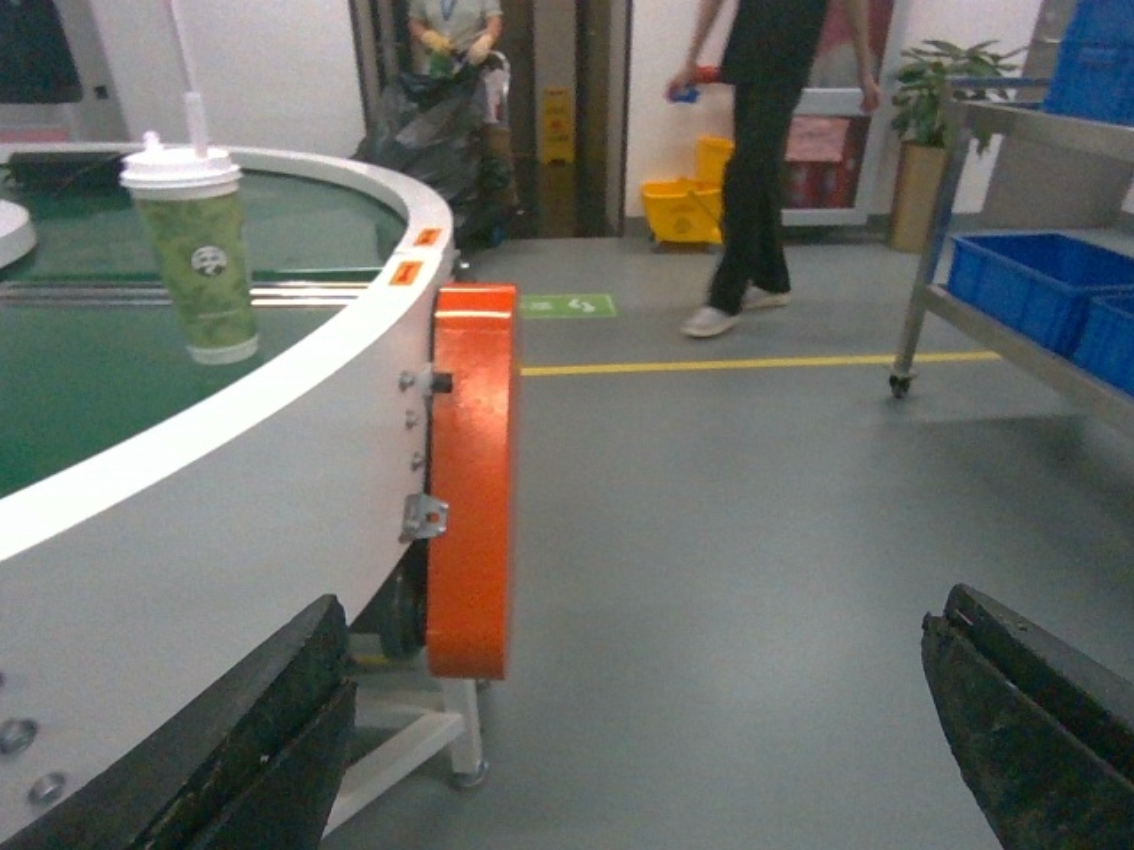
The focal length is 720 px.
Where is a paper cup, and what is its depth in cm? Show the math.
Pixel: (190, 248)
Edge pixels: (167, 145), (252, 357)
Apparent span = sqrt((252 - 167)^2 + (357 - 145)^2) = 228 px
Physical span ≈ 18.9 cm
Depth = focal length * physical span / apparent span = 720 * 18.9 / 228 = 59.7 cm
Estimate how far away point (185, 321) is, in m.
0.633
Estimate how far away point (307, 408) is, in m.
0.535
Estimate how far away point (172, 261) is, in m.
0.598
